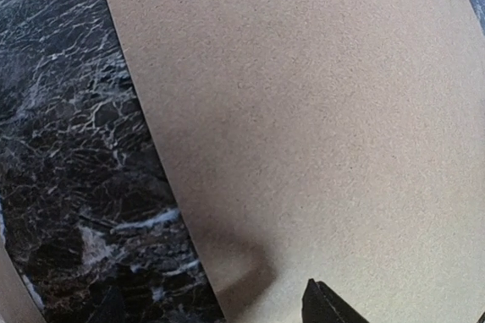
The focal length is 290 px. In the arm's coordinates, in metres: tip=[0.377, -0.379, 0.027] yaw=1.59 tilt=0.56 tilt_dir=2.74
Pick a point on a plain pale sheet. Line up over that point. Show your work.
Plain pale sheet: at (309, 76)
Spot straight below the gripper: (206, 290)
Error right in the image ~ 0.047 m
Error up in the image ~ 0.086 m
Image right, in the arm's axes = (cos(yaw), sin(yaw)) = (cos(1.59), sin(1.59)) = (-0.019, 1.000)
Image up, in the arm's axes = (-sin(yaw), cos(yaw)) = (-1.000, -0.019)
Move = error right * image right + error up * image up = 0.047 * (-0.019, 1.000) + 0.086 * (-1.000, -0.019) = (-0.087, 0.045) m
Goal = tip + move = (0.377, -0.379) + (-0.087, 0.045) = (0.290, -0.334) m
Distance to move = sqrt((-0.087)**2 + 0.045**2) = 0.098 m
Lined up to begin with (within 0.02 m)? 0.098 >= 0.02, so no
